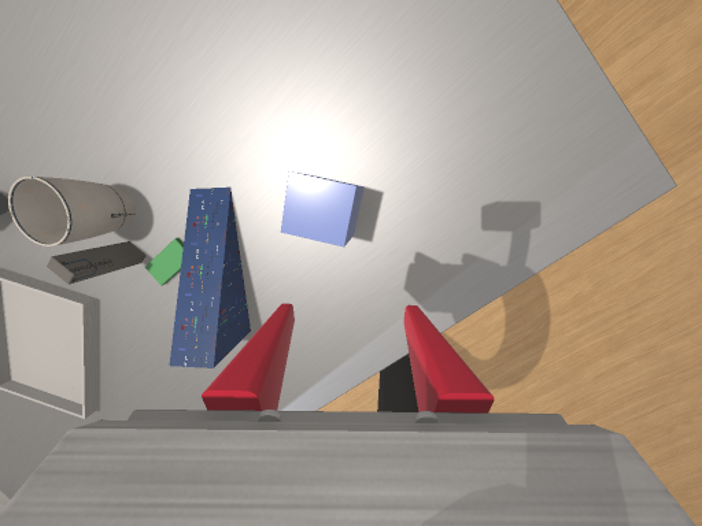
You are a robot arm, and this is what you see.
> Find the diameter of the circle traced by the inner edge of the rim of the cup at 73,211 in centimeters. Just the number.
6.1
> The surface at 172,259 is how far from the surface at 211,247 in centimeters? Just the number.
7.3
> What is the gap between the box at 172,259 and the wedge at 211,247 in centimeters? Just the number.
0.8
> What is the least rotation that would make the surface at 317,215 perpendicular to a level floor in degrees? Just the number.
90
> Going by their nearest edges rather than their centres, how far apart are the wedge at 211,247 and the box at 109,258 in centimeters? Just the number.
7.4
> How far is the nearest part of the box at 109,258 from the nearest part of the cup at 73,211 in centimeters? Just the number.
0.9
